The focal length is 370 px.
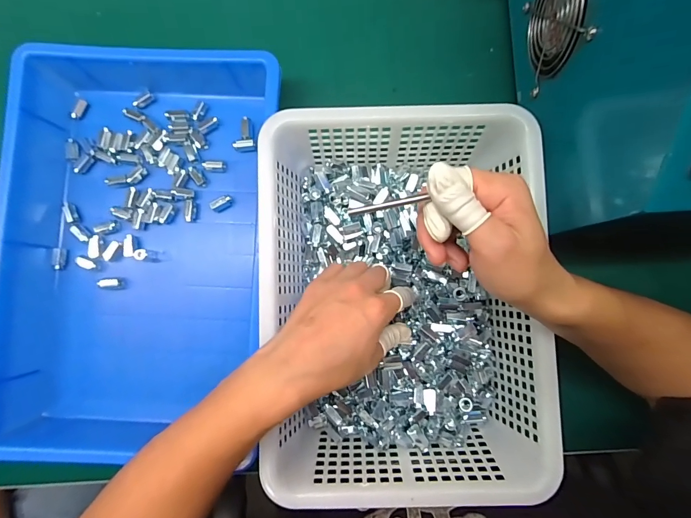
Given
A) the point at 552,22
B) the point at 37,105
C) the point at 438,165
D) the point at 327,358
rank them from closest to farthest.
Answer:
the point at 438,165, the point at 327,358, the point at 552,22, the point at 37,105

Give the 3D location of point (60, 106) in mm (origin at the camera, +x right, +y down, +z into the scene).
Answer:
(-291, -156, 382)

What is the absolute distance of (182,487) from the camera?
0.248 meters

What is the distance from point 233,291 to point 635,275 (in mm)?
448

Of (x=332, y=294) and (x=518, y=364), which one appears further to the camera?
(x=518, y=364)

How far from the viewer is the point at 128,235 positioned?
0.380m

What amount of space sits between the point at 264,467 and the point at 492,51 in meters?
0.455

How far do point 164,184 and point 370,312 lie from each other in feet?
0.852

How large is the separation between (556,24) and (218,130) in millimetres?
324

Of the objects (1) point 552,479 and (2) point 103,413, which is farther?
(2) point 103,413

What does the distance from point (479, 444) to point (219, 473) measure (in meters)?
0.226

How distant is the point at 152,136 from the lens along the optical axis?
38.8 cm

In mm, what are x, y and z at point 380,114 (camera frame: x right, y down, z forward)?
(30, -122, 313)

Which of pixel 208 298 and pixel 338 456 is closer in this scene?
pixel 338 456

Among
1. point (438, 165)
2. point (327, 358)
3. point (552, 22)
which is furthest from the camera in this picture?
point (552, 22)

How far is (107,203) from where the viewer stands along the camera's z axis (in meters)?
0.393

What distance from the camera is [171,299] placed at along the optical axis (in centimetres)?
38.5

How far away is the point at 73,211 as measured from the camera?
0.389 m

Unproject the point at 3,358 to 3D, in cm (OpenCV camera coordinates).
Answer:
(-30.7, 8.9, 33.9)

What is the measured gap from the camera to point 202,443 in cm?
25.1

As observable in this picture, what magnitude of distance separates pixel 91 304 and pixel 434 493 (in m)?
0.367

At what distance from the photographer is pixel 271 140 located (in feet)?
1.013

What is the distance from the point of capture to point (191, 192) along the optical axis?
38.1 cm
